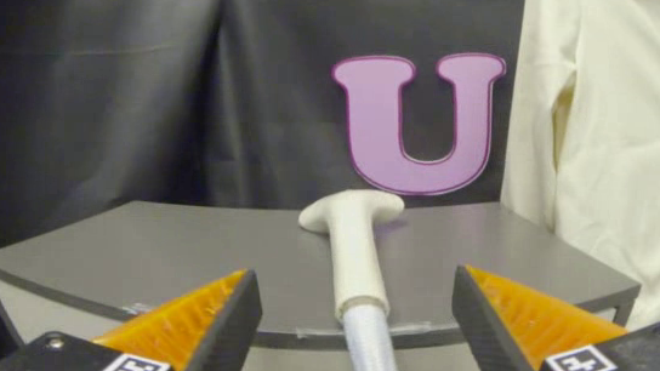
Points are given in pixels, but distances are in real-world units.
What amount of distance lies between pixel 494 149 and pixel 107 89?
2.183 ft

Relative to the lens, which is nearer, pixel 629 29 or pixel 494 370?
pixel 494 370

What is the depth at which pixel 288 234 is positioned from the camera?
0.416 meters

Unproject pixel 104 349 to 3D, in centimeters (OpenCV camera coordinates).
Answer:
(-6.0, 5.4, 8.6)

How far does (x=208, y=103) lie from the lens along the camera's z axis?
2.226ft

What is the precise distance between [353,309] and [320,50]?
0.626m

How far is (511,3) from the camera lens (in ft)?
2.007

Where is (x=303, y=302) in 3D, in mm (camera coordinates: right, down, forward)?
(-19, 93, 264)

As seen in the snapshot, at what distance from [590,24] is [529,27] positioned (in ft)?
0.231

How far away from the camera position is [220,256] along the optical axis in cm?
34.7

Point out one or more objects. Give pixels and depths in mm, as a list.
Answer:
- cream button-front shirt (647, 118): 319 mm
- grey table (161, 251): 352 mm

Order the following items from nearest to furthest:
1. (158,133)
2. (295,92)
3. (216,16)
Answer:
1. (158,133)
2. (216,16)
3. (295,92)

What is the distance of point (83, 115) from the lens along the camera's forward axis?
0.485m

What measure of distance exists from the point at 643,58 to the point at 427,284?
35.6cm

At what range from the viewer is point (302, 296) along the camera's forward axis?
274 mm

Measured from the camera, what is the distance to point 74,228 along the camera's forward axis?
1.261 ft

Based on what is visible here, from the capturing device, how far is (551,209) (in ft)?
1.187

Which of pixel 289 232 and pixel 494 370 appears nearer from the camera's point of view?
pixel 494 370
